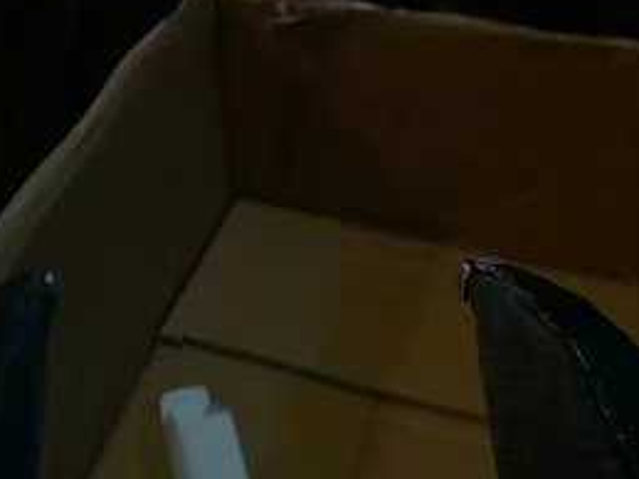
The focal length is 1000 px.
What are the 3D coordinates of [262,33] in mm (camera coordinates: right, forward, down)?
(-33, 582, -119)

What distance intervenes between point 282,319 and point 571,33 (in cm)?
22.7

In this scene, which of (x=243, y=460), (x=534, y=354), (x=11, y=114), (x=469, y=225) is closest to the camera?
(x=534, y=354)

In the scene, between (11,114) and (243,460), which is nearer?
(243,460)

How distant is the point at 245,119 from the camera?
632 millimetres

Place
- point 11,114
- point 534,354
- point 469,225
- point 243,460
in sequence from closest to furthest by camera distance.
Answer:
1. point 534,354
2. point 243,460
3. point 469,225
4. point 11,114

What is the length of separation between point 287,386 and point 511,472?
473 mm

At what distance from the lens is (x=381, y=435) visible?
0.553 metres

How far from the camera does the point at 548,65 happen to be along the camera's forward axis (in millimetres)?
553

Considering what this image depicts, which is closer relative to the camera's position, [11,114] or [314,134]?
[314,134]

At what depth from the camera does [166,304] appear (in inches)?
23.67

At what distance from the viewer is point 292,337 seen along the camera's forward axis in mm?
598

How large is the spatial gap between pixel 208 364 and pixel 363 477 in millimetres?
109

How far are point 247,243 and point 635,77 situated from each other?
0.248m

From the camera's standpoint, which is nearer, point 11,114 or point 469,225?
point 469,225

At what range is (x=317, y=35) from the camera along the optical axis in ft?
1.889

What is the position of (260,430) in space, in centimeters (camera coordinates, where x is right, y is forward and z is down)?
(-3.3, 55.3, 10.2)

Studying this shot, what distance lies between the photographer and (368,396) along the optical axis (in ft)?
1.872

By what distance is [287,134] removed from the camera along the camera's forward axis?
0.631 meters

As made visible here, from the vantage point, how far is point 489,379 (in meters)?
0.114

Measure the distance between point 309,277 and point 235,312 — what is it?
0.172 feet

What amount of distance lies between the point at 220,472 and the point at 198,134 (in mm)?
202

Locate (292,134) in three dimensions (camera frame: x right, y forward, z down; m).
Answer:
(-0.017, 0.630, -0.065)
